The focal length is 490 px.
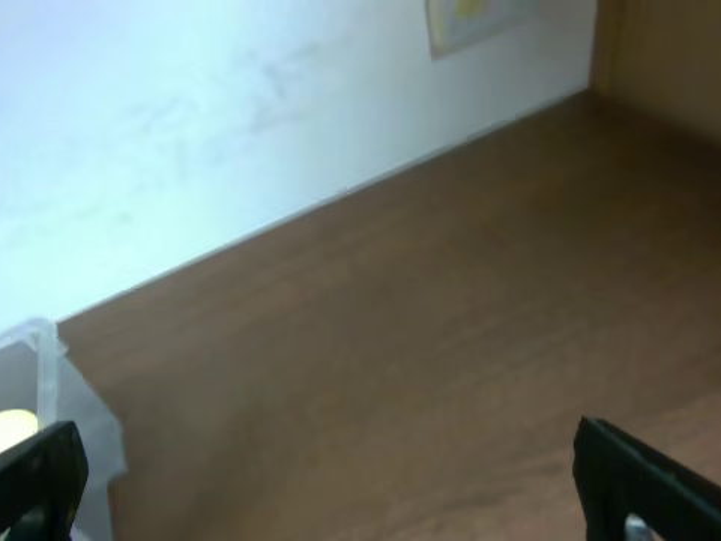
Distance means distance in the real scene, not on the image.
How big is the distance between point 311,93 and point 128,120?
0.203 metres

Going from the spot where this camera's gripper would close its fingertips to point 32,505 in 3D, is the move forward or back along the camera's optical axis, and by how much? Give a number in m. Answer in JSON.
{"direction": "back", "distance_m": 0.017}

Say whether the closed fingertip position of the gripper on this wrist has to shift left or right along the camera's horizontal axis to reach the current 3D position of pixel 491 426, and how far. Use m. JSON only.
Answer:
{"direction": "right", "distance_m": 0.110}

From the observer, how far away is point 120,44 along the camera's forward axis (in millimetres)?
451

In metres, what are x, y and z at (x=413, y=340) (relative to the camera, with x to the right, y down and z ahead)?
(0.048, 0.065, 0.460)

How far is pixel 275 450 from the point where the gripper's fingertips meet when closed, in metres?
0.343

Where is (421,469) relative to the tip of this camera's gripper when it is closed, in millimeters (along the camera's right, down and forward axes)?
(54, 117, 280)

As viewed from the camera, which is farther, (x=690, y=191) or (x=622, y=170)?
(x=622, y=170)

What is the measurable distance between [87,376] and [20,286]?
0.497 ft

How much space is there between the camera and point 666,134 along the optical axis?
588mm

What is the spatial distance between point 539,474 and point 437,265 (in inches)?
8.96

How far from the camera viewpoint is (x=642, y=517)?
75 millimetres

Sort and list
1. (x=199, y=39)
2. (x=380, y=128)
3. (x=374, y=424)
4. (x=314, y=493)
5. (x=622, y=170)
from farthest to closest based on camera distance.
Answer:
(x=380, y=128), (x=622, y=170), (x=199, y=39), (x=374, y=424), (x=314, y=493)

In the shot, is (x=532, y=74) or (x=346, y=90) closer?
(x=346, y=90)

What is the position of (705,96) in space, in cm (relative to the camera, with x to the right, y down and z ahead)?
(37.6, -19.0, 56.3)

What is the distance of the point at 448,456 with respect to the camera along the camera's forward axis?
378 millimetres

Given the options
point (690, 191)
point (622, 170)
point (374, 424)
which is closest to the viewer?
point (374, 424)

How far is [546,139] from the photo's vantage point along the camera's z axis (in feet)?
2.081

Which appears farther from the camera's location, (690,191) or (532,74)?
(532,74)

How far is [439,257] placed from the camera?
0.529 meters

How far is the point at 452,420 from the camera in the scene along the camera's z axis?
39.7cm

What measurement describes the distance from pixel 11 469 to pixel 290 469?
0.350 m

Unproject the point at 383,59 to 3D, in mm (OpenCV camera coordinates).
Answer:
(26, -243, 563)

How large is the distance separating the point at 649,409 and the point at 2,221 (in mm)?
638

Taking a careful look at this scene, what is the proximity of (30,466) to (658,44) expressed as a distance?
71.0 cm

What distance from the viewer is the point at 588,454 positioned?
9.0 centimetres

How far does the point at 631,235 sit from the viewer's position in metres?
0.494
